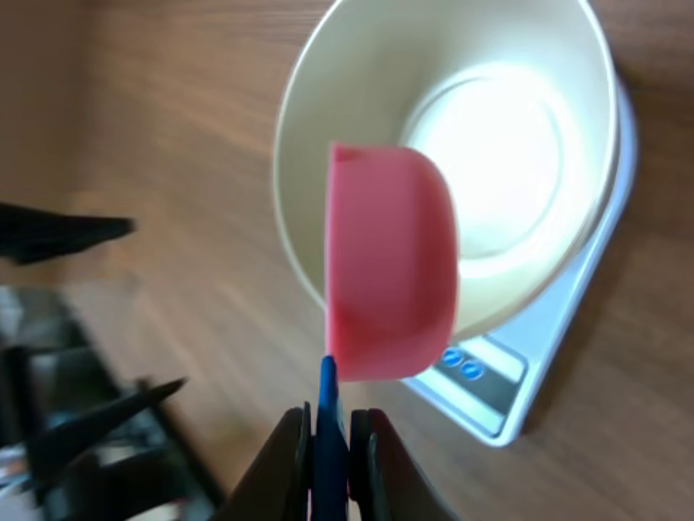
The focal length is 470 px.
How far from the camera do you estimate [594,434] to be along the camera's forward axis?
24.6 centimetres

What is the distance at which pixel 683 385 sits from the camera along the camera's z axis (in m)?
0.219

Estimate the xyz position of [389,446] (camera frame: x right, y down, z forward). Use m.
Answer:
(0.007, 0.029, 0.074)

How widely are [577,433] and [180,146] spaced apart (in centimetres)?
48.7

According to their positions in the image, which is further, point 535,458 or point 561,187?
point 535,458

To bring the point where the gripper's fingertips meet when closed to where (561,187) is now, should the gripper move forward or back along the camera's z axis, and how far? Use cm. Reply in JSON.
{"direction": "forward", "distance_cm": 11.5}

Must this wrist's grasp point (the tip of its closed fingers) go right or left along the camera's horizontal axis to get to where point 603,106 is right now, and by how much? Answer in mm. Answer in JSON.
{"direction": "right", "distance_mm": 85}

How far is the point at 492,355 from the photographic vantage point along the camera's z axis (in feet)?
0.851

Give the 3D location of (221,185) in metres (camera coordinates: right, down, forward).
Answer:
(-0.130, -0.077, 0.484)

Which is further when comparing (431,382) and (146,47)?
(146,47)

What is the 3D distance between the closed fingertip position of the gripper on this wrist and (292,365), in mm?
329

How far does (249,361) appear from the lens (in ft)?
1.516

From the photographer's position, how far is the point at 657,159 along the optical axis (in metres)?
0.222

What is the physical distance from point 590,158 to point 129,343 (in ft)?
2.159

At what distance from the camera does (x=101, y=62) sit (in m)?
0.704

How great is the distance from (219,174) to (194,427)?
297mm

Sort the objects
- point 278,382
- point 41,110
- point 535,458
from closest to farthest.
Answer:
point 535,458 → point 278,382 → point 41,110

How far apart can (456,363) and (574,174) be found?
0.423ft

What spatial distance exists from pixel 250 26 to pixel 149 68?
0.729 feet

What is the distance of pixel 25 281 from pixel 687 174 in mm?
988

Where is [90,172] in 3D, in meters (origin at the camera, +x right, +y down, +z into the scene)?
(-0.422, -0.144, 0.758)

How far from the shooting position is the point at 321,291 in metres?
0.241

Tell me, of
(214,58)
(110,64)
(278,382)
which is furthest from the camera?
(110,64)

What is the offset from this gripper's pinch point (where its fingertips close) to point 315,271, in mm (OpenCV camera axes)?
(-14, -29, 154)

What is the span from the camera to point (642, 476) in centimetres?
23.2

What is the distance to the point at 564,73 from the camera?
19.1 centimetres

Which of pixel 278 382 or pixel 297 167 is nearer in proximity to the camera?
pixel 297 167
